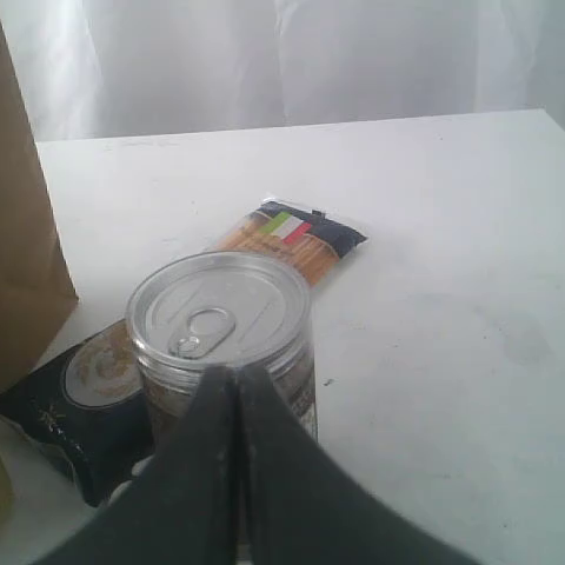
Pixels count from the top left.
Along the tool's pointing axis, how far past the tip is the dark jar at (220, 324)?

Something like 0.105 m.

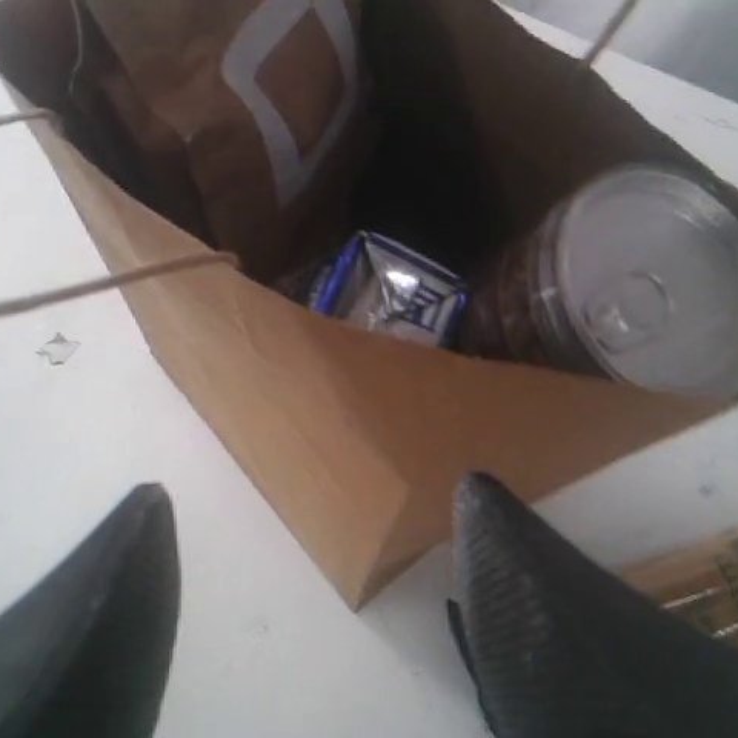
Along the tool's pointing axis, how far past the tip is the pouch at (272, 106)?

Something like 0.160 m.

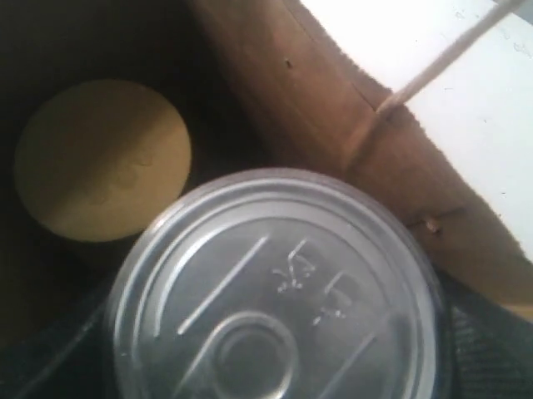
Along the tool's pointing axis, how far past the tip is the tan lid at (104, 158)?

Something like 0.101 m.

